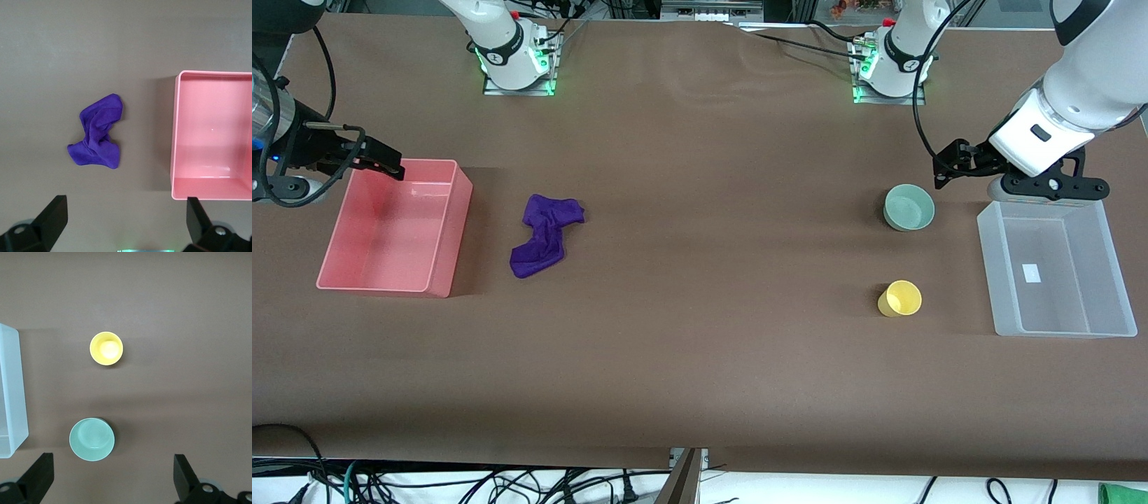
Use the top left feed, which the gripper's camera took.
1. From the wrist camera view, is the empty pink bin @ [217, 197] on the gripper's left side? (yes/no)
no
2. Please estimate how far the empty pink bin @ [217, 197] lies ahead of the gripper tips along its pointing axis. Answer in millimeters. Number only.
344
